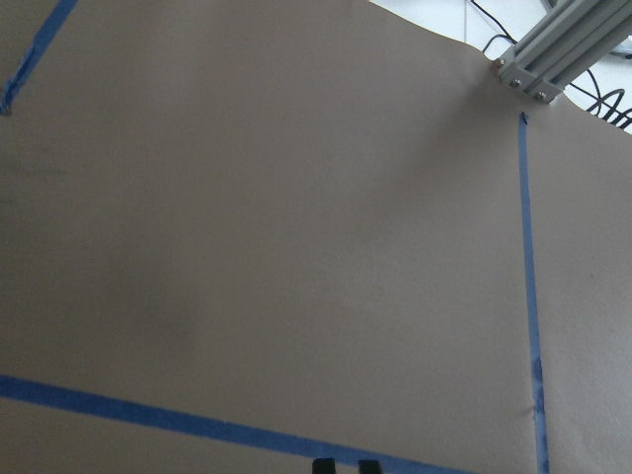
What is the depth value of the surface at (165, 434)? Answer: Depth: 9.3 inches.
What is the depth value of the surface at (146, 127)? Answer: Depth: 11.9 inches.
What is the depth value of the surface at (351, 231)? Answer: Depth: 13.1 inches.
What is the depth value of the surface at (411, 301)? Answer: Depth: 12.8 inches.
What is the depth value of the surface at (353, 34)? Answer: Depth: 16.4 inches.
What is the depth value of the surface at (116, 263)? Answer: Depth: 10.3 inches.
